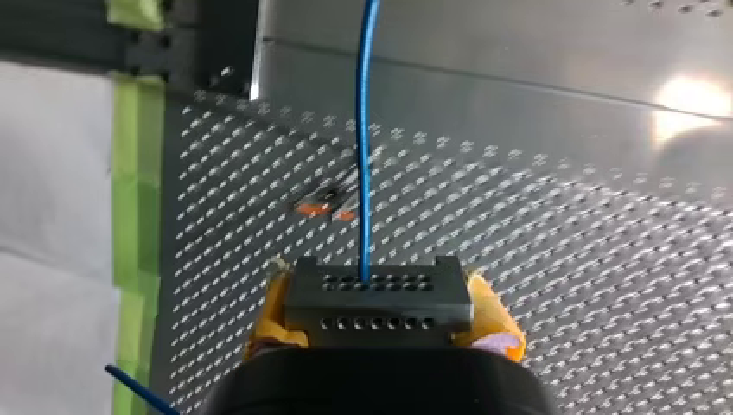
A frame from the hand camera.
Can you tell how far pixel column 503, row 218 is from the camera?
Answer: Roughly 448 millimetres
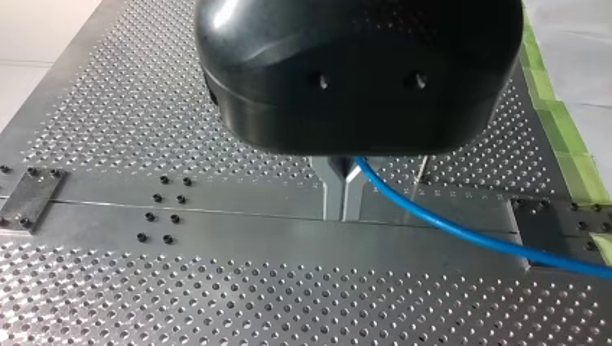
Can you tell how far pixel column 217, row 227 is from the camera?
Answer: Roughly 529 millimetres
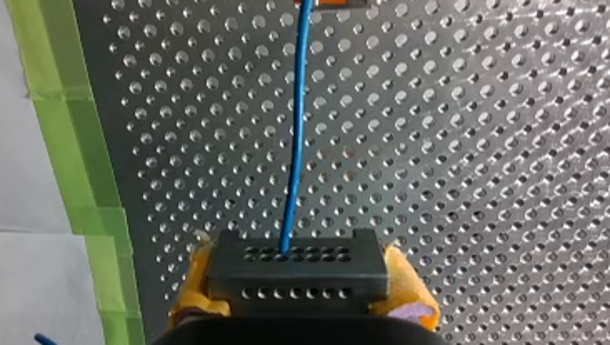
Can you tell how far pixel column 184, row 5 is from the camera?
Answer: Roughly 361 millimetres
